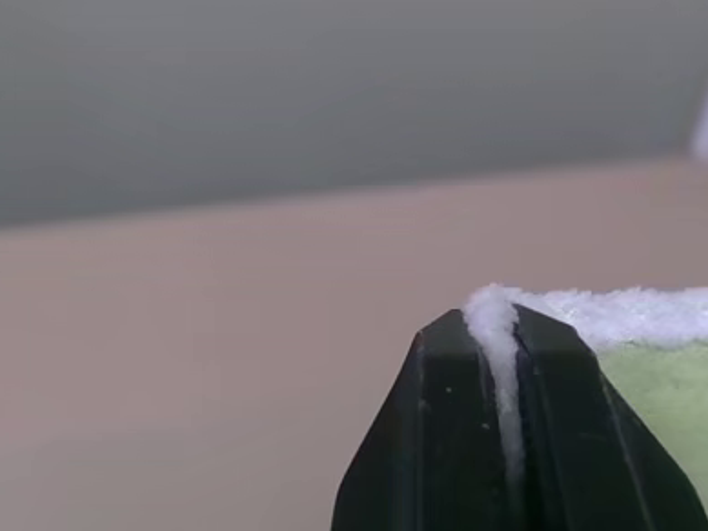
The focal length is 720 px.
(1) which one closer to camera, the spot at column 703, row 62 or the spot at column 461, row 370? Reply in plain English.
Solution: Closer: the spot at column 461, row 370
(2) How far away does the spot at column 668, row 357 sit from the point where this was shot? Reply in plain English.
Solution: 9.7 cm.
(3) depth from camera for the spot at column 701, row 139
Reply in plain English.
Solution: I'd say 91.5 cm.
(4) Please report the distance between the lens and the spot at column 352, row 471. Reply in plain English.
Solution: It's about 7.0 cm away.
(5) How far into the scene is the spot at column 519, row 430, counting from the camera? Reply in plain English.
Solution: It's roughly 7.4 cm from the lens.
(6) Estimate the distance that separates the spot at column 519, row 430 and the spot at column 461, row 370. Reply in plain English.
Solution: Looks like 0.9 cm.
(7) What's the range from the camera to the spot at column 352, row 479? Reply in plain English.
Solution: It's roughly 6.9 cm from the lens.
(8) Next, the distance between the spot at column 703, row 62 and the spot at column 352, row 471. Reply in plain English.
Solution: The distance is about 93.8 cm.
